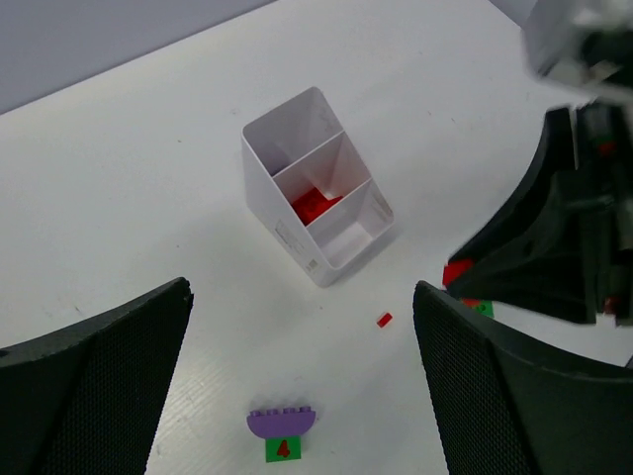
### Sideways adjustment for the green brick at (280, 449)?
25 mm to the left

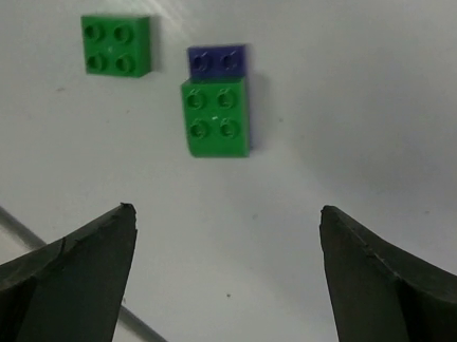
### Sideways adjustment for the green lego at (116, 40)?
61 mm to the left

